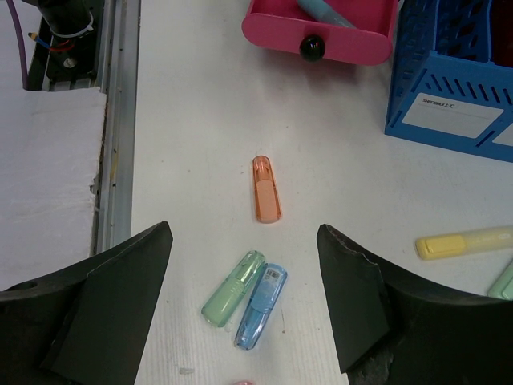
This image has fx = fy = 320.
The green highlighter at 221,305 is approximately 1.0 inches in width.
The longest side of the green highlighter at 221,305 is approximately 3.3 inches.
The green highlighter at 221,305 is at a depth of 12.1 inches.
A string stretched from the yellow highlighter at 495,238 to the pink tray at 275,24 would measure 13.5 inches.
